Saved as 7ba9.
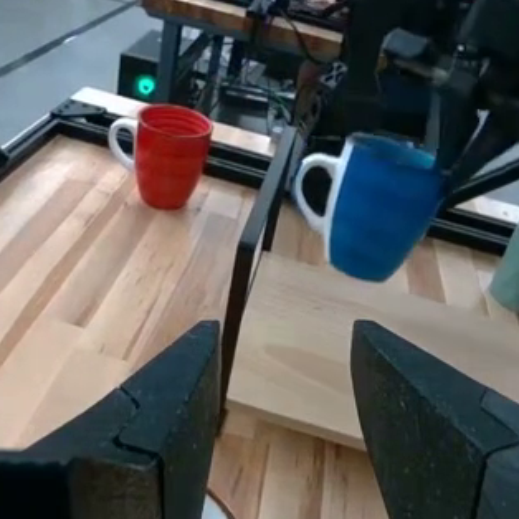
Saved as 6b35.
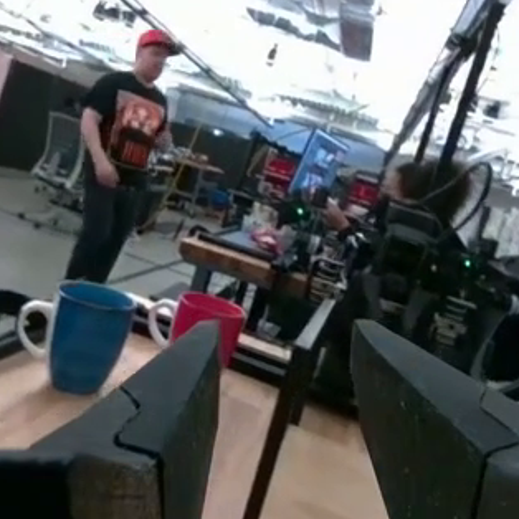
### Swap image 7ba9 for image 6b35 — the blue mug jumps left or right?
left

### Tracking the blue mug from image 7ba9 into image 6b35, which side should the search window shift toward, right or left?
left

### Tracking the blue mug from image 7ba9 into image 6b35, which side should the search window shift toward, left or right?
left

